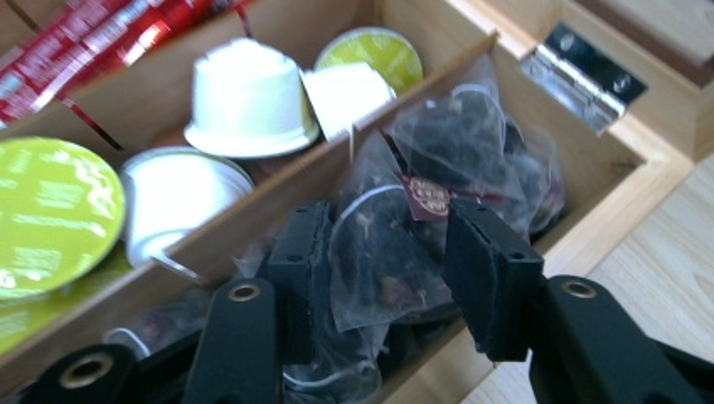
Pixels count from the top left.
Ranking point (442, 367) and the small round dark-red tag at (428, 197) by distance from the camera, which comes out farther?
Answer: small round dark-red tag at (428, 197)
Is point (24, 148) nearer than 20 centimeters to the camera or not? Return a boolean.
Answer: true
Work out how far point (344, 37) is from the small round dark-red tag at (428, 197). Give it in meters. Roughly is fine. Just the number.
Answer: 0.08
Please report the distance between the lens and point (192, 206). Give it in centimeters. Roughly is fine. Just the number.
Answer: 13
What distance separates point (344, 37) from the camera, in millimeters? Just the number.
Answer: 157
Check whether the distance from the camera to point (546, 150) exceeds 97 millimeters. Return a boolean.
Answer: true
